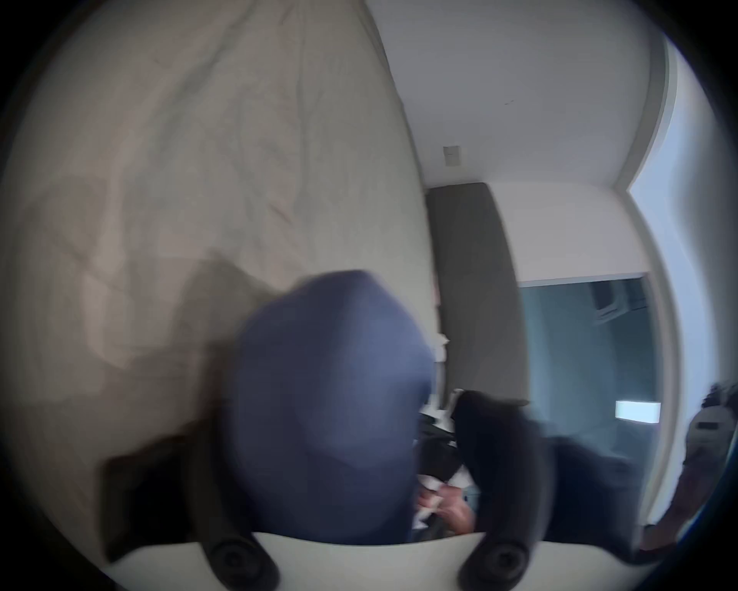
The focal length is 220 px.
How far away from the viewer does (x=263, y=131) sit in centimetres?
8.2

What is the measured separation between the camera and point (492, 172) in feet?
4.17

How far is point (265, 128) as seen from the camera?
0.08 metres

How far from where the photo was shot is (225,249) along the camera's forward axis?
71mm

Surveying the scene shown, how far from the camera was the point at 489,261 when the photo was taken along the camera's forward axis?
1.15 m

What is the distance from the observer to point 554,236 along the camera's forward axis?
1.08 meters

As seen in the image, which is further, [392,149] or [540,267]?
[540,267]

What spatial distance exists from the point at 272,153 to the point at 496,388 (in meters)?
1.21

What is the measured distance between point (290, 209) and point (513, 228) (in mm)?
1538

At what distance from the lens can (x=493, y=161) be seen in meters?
1.18

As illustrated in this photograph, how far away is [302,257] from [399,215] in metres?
0.33

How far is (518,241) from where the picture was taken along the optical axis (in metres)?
1.17

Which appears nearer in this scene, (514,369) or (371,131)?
(371,131)

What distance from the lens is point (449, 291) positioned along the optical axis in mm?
1183

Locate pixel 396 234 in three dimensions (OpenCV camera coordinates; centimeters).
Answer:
(4.6, -10.3, 35.4)

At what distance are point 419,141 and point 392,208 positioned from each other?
3.905 feet

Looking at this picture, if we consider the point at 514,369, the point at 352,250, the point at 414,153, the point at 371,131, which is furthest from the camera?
the point at 414,153

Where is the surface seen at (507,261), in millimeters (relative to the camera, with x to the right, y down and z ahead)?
(812, -202, 1104)

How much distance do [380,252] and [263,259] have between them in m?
0.19

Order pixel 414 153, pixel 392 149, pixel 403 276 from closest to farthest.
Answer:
1. pixel 403 276
2. pixel 392 149
3. pixel 414 153

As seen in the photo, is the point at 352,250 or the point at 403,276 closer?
the point at 352,250

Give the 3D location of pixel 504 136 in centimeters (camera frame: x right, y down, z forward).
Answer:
(86.6, -102.4, 96.5)

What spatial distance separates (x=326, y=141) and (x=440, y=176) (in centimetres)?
155.6
